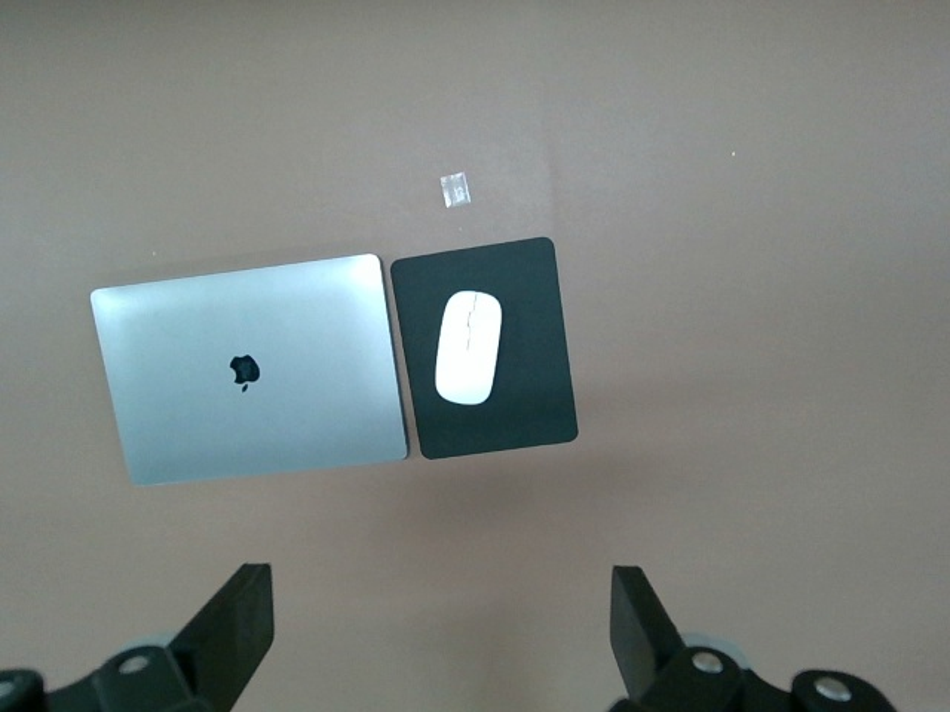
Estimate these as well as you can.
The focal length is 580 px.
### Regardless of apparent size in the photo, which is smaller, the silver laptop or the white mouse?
the white mouse

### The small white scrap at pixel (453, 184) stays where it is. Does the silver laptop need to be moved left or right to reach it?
right

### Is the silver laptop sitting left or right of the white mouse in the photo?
left

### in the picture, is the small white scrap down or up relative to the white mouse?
up

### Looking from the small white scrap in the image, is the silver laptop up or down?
down

